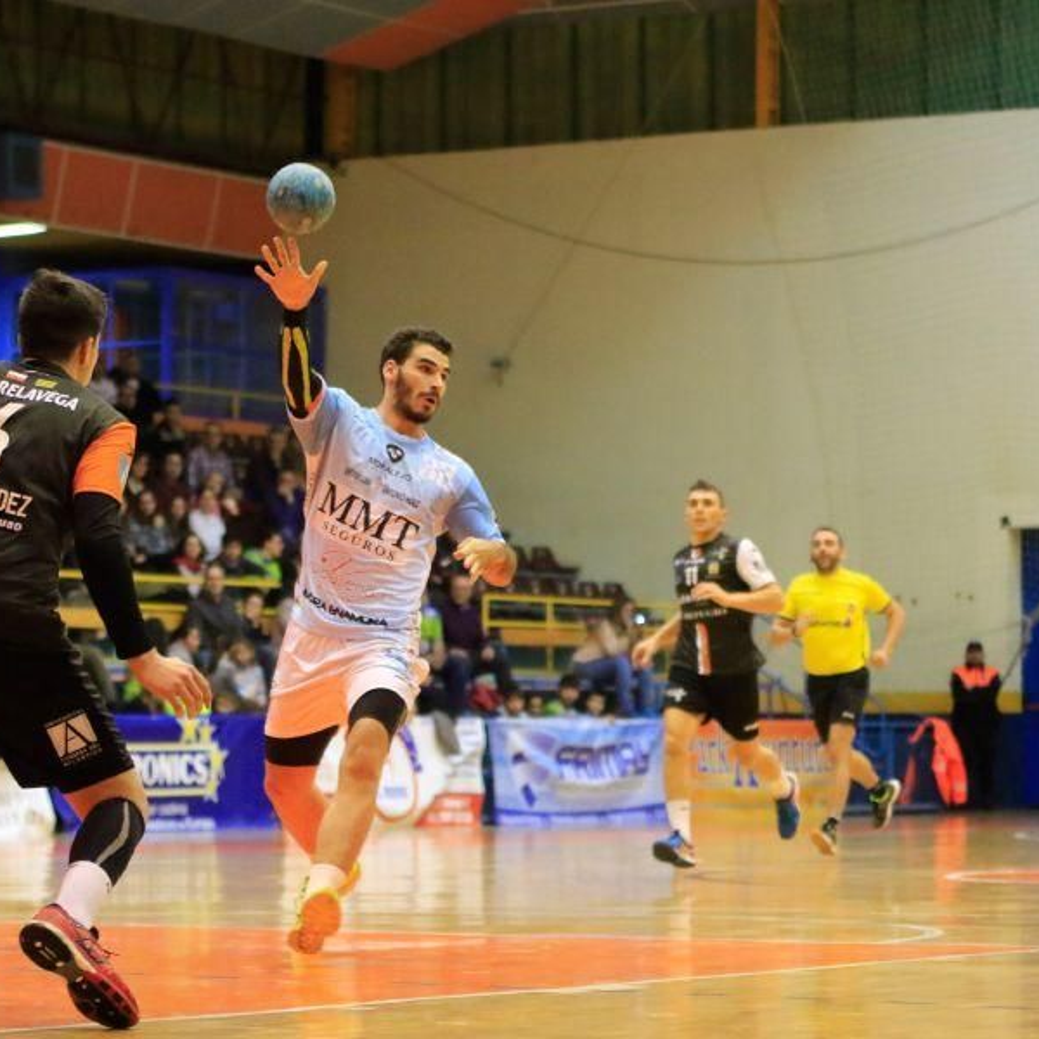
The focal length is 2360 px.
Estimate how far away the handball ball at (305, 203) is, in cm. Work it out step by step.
Edge pixels: (300, 161), (300, 235)
True size ≈ 27.3 cm
Size in pixels = 235 − 161 = 74 px
Distance = focal length × true size / size in pixels = 2360 × 27.3 / 74 = 870.6 cm
